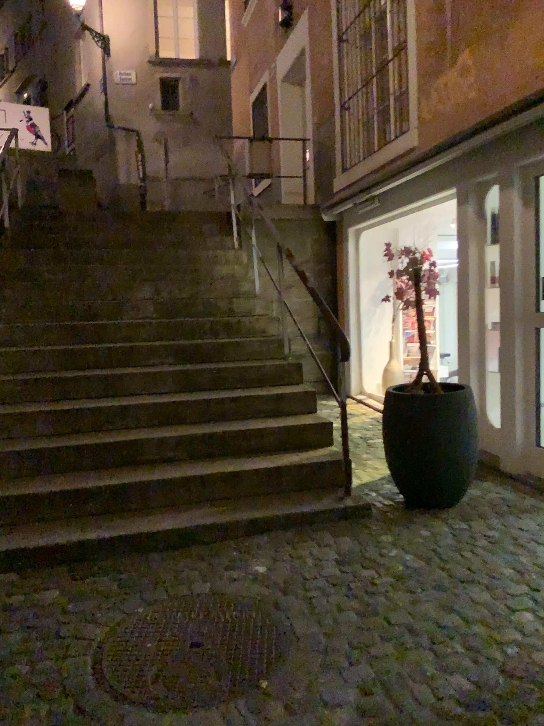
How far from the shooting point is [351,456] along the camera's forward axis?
449 cm

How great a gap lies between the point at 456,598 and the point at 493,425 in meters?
2.10

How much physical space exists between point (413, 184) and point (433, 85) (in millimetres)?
724

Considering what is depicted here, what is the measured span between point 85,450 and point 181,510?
74 centimetres

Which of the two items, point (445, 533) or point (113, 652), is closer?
point (113, 652)

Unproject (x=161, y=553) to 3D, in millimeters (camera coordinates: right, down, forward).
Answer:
(-541, 979, 2971)

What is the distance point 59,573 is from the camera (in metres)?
2.78

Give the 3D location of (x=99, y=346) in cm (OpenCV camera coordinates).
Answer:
(-128, -7, 446)

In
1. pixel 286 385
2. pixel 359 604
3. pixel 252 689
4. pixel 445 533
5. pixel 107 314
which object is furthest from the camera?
pixel 107 314

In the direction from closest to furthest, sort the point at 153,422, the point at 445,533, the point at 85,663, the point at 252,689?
1. the point at 252,689
2. the point at 85,663
3. the point at 445,533
4. the point at 153,422

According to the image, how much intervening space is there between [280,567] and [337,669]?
0.77m

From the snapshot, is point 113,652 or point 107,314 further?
point 107,314

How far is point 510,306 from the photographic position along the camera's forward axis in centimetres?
393

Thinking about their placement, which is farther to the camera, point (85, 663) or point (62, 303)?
point (62, 303)

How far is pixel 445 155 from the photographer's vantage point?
14.1 ft

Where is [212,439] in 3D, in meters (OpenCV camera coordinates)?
(-0.37, 0.53, 3.78)

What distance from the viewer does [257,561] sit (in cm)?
286

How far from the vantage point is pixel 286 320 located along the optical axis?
459cm

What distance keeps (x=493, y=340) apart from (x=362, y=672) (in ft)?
9.38

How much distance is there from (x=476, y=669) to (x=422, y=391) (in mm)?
1662

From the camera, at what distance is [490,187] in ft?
13.2

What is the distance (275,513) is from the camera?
3254 mm

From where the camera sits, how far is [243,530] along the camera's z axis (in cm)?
319
